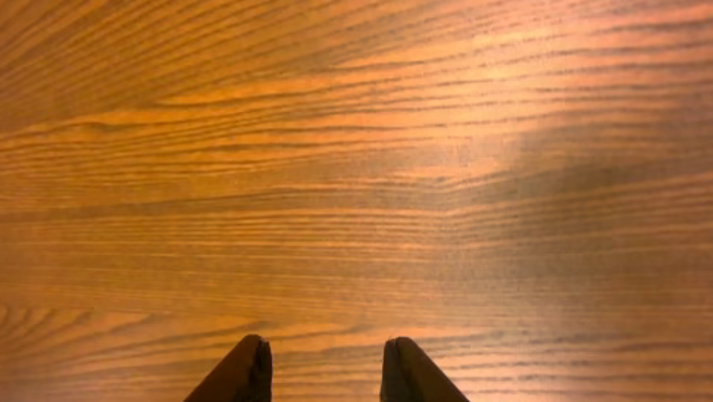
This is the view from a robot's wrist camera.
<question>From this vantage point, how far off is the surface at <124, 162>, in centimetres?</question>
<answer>around 35.5 cm</answer>
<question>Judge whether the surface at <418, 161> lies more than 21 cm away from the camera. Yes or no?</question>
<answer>yes</answer>
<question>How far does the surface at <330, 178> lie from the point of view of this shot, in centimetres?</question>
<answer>around 29.8 cm</answer>
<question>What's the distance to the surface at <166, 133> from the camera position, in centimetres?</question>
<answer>around 33.5 cm</answer>
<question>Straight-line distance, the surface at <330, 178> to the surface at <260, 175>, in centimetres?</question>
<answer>around 5.0 cm</answer>
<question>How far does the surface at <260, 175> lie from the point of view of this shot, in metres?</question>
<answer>around 0.315 m</answer>
